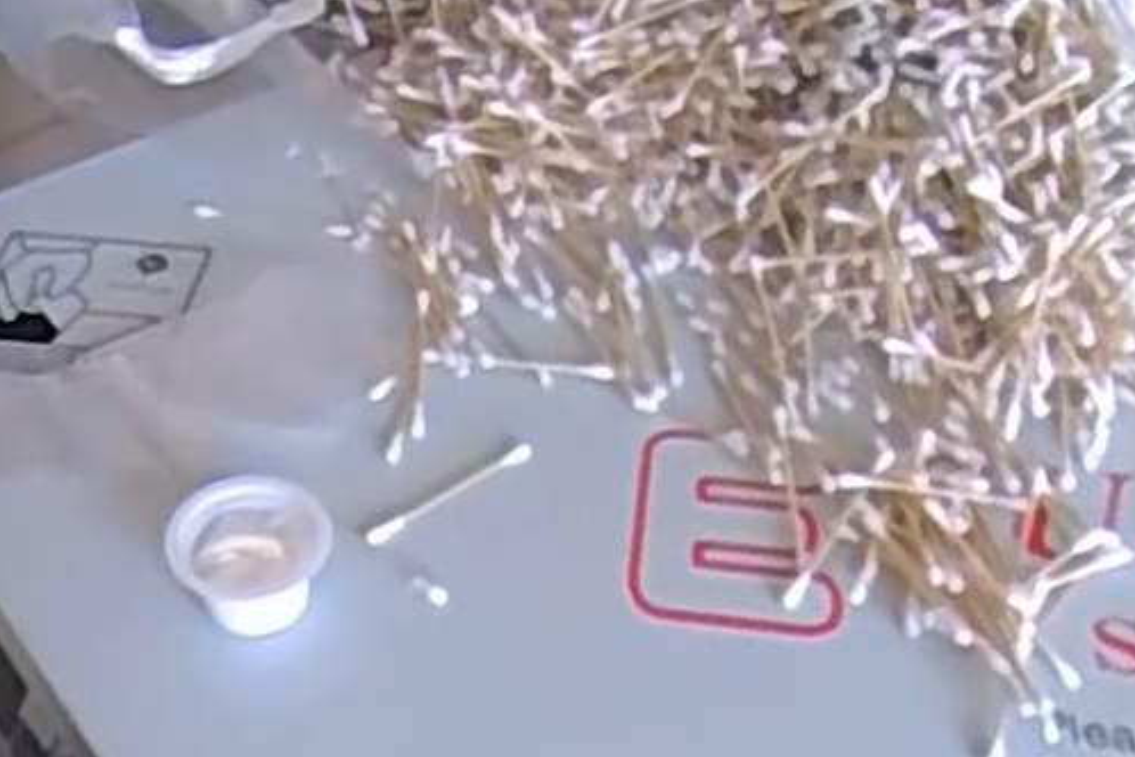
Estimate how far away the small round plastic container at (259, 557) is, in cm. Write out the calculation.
Endpoints: (163, 546), (333, 546)
Actual size ≈ 5.8 cm
Size in the image = 333 - 163 = 170 px
Focal length ≈ 1800 px
Distance from the camera = focal length × actual size / size in the image = 1800 × 5.8 / 170 = 61.4 cm
